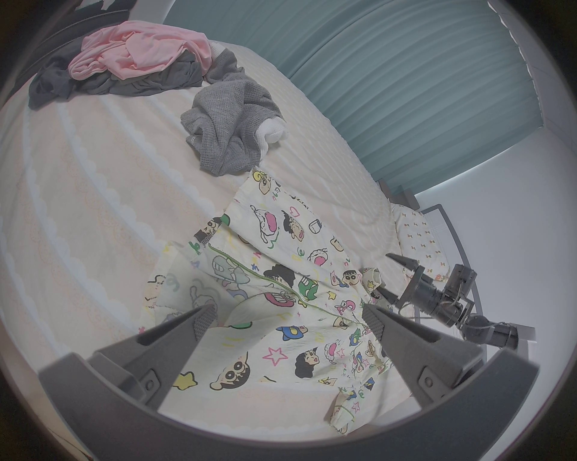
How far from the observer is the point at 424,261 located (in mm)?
807

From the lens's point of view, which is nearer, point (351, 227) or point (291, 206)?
point (291, 206)

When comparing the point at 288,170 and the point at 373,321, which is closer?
the point at 373,321

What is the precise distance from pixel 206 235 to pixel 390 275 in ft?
2.30

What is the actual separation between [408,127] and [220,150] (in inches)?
62.46

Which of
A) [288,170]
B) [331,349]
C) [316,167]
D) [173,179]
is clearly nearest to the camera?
[173,179]

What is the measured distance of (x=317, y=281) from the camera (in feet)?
0.83

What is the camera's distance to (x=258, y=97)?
205mm

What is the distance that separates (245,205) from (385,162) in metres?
1.61

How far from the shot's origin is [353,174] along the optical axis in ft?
2.40

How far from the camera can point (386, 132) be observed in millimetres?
1083

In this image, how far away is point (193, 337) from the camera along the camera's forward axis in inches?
2.66

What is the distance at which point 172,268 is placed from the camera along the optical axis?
134mm

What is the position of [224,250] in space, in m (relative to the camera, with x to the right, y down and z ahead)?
(-0.077, 0.025, 0.180)

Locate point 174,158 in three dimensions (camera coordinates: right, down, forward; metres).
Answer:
(-0.154, -0.097, 0.171)

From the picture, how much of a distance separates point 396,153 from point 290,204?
59.86 inches

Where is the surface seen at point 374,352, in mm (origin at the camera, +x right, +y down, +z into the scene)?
(210, 293, 283)

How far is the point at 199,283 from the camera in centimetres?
14.7

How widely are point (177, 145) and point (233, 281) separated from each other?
0.674 ft

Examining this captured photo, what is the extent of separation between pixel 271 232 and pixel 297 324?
0.13 meters

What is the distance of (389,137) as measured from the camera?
1.10 meters

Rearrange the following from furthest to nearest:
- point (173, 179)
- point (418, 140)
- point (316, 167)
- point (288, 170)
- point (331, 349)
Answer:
point (418, 140), point (316, 167), point (288, 170), point (331, 349), point (173, 179)

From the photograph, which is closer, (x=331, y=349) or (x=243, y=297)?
(x=243, y=297)
